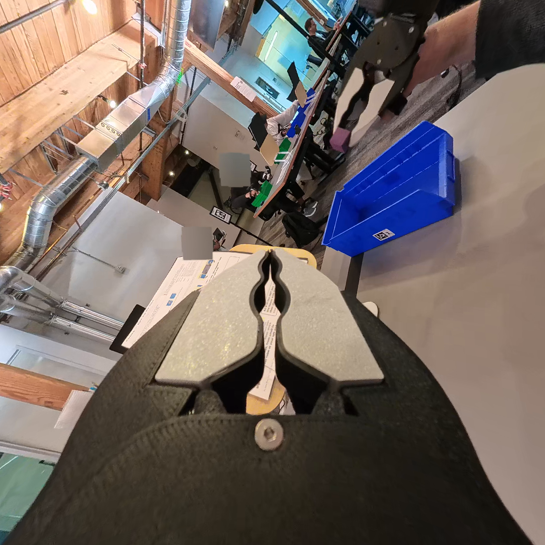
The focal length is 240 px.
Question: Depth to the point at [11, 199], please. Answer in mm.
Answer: 3080 mm

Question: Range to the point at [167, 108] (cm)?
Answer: 468.7 cm

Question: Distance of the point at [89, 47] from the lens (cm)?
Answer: 296.6 cm

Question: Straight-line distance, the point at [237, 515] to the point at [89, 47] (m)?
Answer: 4.742 m

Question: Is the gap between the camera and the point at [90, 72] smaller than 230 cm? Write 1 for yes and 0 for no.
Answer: 0

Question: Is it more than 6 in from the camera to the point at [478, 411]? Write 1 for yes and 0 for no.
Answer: 1

